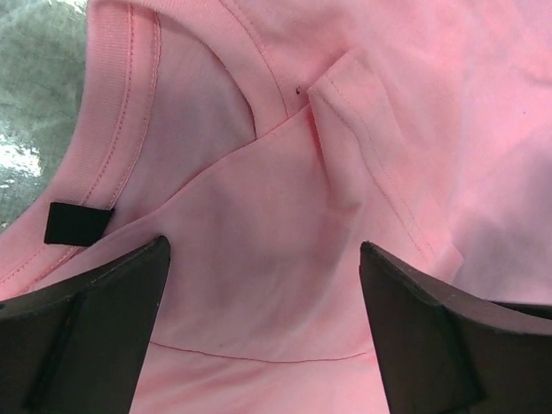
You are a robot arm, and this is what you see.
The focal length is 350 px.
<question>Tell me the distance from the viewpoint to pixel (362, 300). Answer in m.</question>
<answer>0.21 m.</answer>
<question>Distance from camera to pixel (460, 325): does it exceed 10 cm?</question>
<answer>No.</answer>
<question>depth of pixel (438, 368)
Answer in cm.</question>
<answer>8 cm.</answer>
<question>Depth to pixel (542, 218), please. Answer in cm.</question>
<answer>26 cm.</answer>
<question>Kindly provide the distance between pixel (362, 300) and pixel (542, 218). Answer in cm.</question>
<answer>16 cm.</answer>
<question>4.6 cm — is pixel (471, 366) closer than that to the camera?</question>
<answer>No.</answer>
